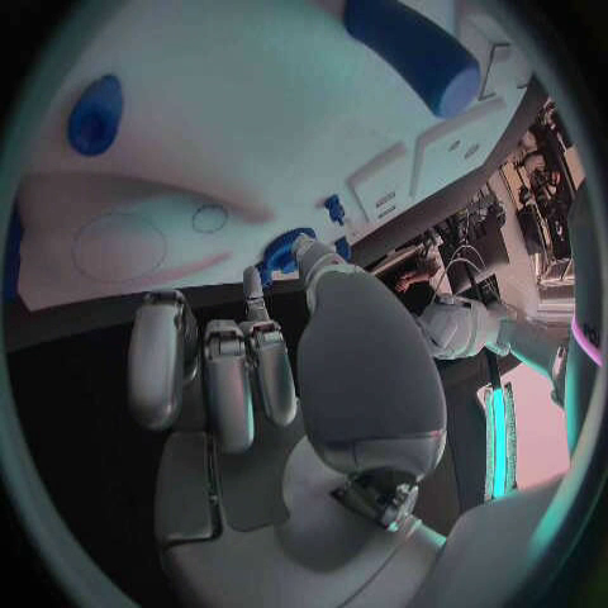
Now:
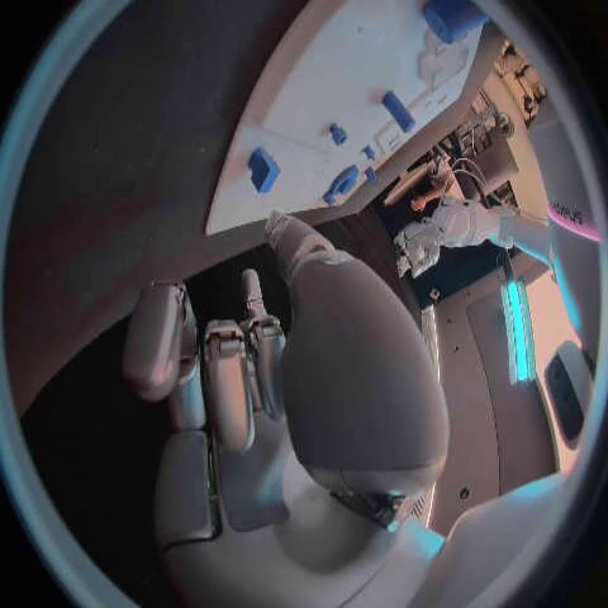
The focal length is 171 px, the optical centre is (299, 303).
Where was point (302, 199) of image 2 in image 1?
[200, 271]
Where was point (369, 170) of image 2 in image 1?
[342, 241]
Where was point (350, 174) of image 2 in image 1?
[295, 241]
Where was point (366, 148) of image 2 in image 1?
[331, 199]
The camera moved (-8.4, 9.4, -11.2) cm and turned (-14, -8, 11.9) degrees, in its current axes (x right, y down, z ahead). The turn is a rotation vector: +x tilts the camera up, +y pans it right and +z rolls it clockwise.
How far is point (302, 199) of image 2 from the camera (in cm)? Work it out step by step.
In image 1: (200, 271)
Lens distortion: too large to triangulate
Depth by eye ≈ 26.0 cm
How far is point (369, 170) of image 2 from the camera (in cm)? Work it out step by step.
In image 1: (342, 241)
Lens distortion: too large to triangulate
Depth by eye ≈ 30.7 cm
